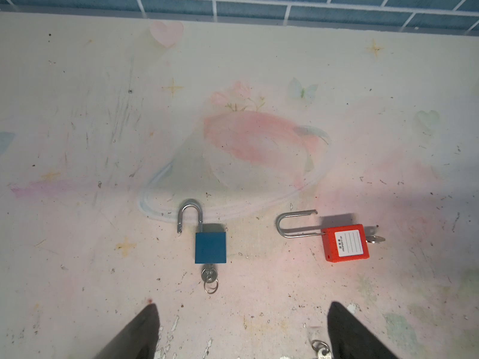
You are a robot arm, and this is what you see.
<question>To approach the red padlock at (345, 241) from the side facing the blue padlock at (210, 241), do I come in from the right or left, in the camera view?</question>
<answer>left</answer>
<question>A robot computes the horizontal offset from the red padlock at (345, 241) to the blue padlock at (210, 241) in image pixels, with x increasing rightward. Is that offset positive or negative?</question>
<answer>negative</answer>
